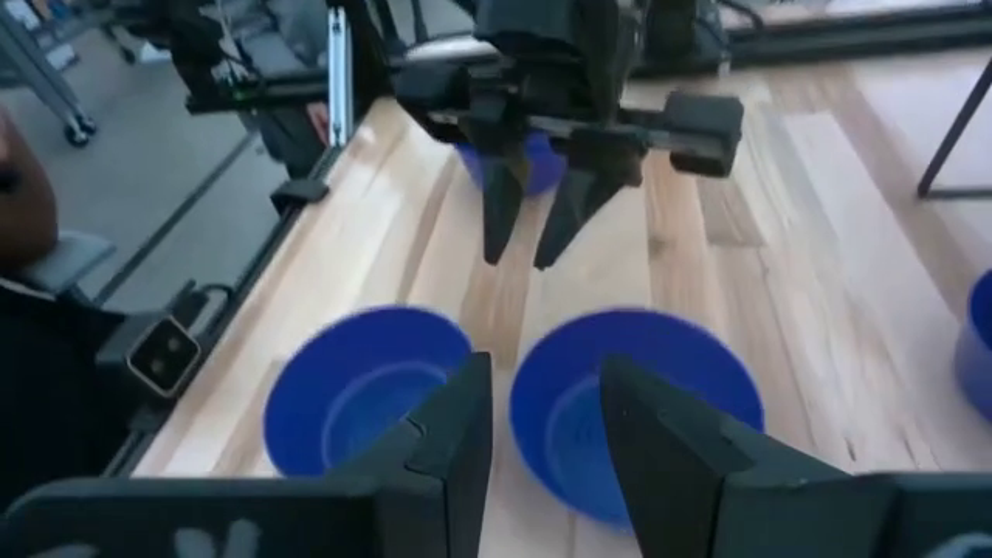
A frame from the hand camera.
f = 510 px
Prompt: How far should the end effector advance along its axis to be level with the blue mini bowl at (966, 358)?
Response: Roughly 4.9 inches.

Prompt: How far is the blue mini bowl at (966, 358) displaced sideways from the gripper fingers?
Response: Right by 8.8 inches.

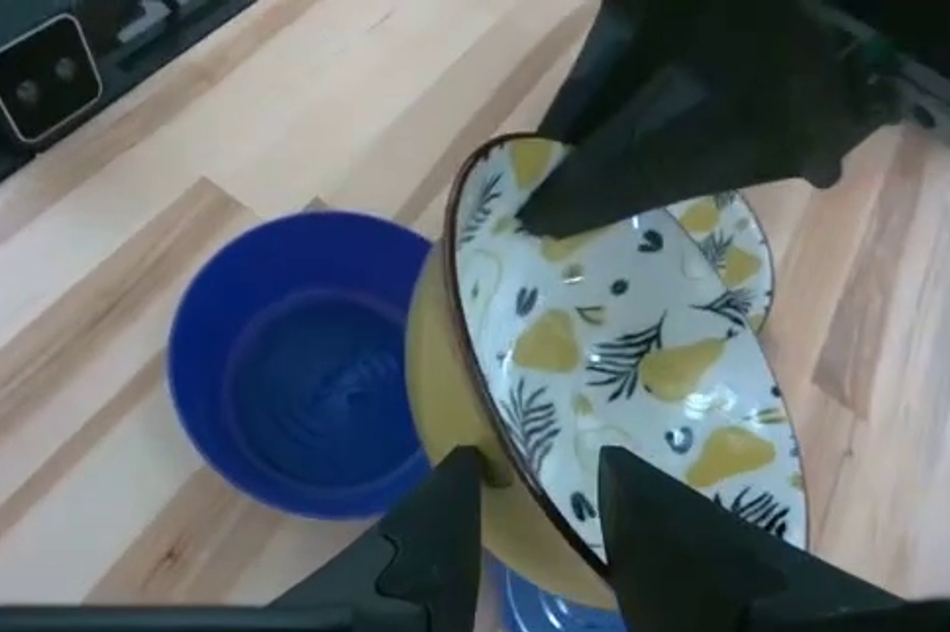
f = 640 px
Prompt: How far should the end effector advance along its axis to be level with the blue bowl at (289, 320)?
Response: Roughly 6.3 inches.

Prompt: How far is the patterned mini bowl at (581, 346) displaced sideways from the gripper fingers?
Response: Right by 0.8 inches.

